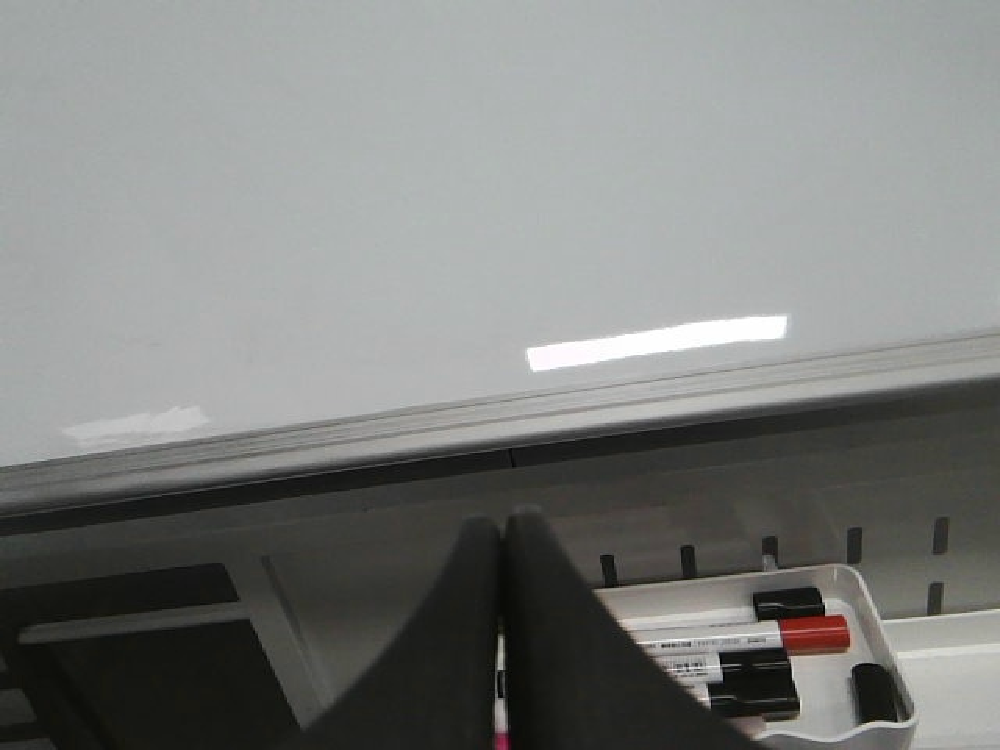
[INFO] the whiteboard at 471,188 offset from the gripper tips along pointing direction (millimeters): 216
[INFO] left/right shift for the whiteboard at 471,188 (millimeters; use signs: + is right): -12
[INFO] in-hand camera vertical offset from the gripper axis to the whiteboard at 471,188 (millimeters; positive means up): 27
